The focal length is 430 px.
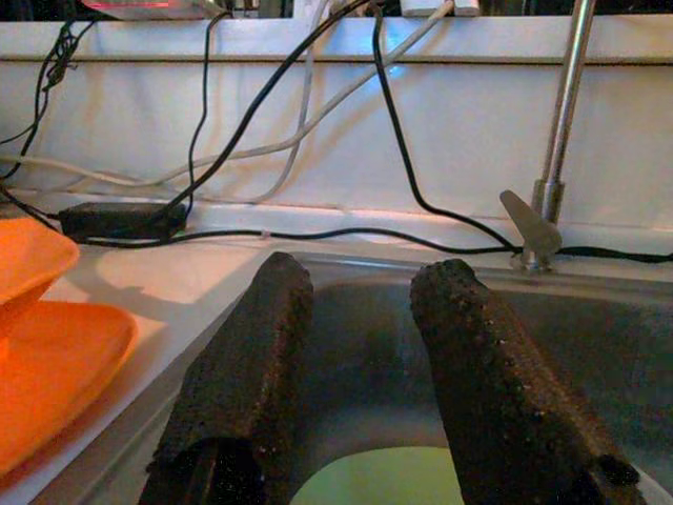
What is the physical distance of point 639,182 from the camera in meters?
0.44

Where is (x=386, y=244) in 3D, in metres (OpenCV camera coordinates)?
(0.059, -0.002, 0.490)

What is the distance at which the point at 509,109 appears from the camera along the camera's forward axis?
1.426ft

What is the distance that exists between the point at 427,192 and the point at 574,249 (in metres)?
0.17

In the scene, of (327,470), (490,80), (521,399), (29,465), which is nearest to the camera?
(521,399)

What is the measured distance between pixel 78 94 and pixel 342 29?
0.35 m

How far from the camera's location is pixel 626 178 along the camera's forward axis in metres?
0.44

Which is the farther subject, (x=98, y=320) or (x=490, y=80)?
(x=490, y=80)

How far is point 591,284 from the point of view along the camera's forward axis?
0.40 m

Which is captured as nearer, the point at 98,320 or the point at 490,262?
the point at 98,320

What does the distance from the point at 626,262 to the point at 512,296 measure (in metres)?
0.15

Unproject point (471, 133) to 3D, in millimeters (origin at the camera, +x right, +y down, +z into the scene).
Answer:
(146, -121, 449)

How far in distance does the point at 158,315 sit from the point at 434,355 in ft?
0.94

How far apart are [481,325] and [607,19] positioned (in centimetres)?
43.7

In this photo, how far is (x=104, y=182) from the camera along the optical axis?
0.55m

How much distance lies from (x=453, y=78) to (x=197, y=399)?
0.45 m

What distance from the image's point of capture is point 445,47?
415mm

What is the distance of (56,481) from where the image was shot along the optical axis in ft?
0.56

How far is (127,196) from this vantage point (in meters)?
0.54

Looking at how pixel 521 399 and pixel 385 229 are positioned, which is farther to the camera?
pixel 385 229

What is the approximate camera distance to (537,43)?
0.40 meters

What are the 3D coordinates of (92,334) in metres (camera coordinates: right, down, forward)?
(-0.155, 0.056, 0.266)

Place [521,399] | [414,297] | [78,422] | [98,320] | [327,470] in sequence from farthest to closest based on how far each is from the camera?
[327,470], [98,320], [78,422], [414,297], [521,399]
